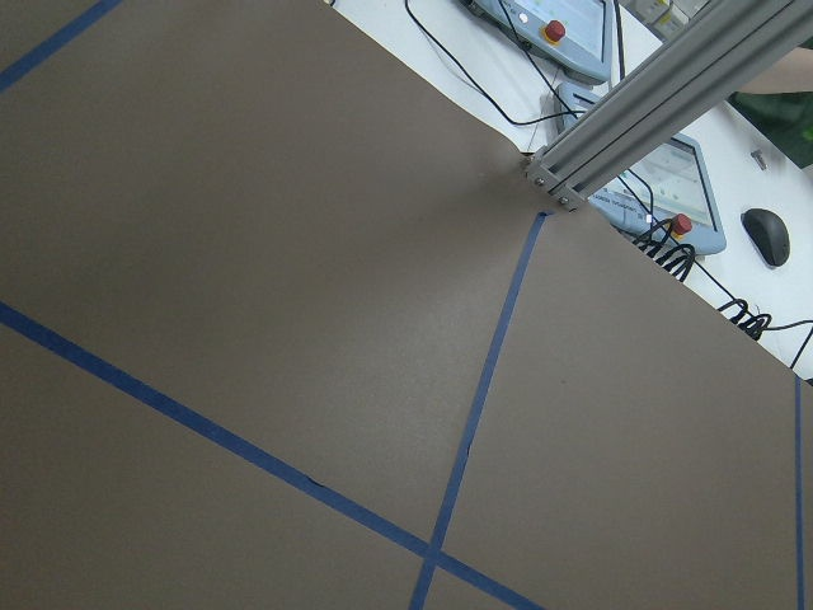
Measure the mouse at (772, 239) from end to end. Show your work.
Physical size ≈ 10.2 cm
Endpoints: (752, 208), (786, 259)
Size in the image = √((786 − 752)² + (259 − 208)²) = 61 px
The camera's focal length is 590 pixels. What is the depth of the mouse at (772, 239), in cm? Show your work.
Depth = focal length × physical size ÷ size in the image = 590 × 10.2 ÷ 61 = 98.7 cm
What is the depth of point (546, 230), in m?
0.586
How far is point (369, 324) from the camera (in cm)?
44.4
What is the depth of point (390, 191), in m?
0.506
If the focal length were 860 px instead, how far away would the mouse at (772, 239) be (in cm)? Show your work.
Depth = focal length × physical size ÷ size in the image = 860 × 10.2 ÷ 61 = 143.8 cm
